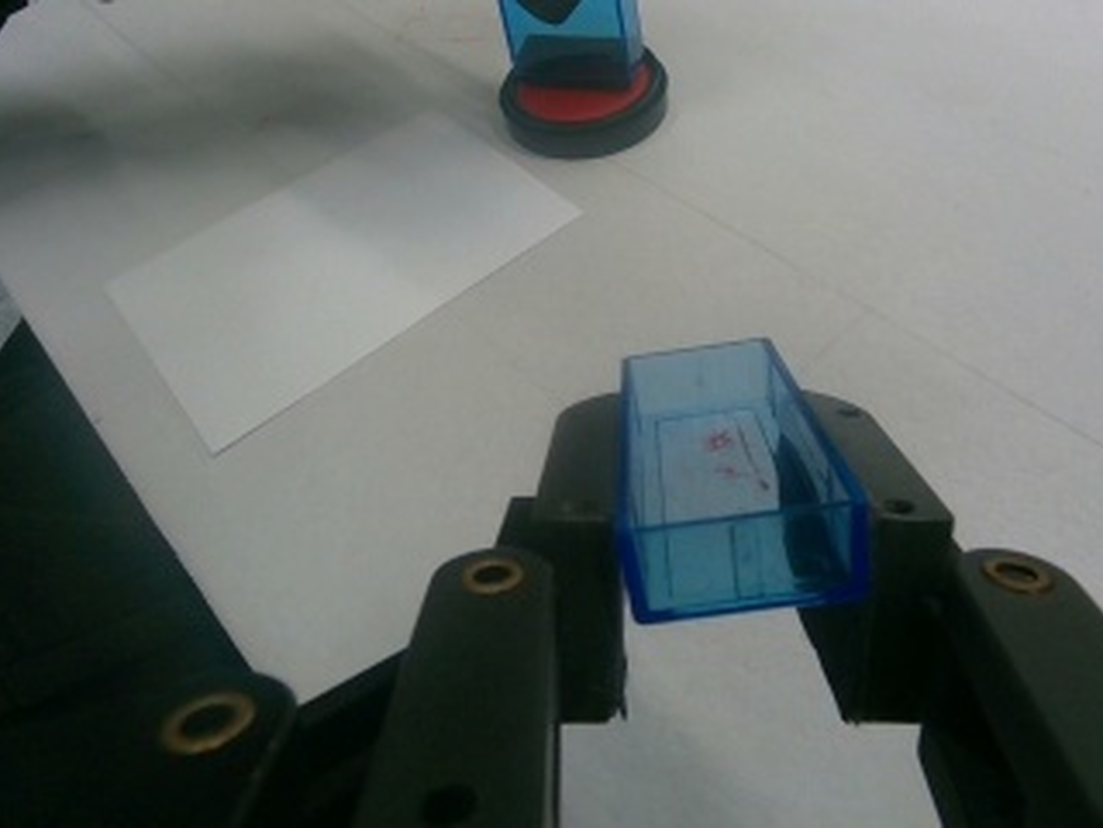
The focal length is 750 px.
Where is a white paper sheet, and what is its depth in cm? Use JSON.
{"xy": [284, 294], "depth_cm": 26.6}
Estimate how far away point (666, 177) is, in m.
0.286
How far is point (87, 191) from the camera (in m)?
0.310
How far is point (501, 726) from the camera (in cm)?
5.4
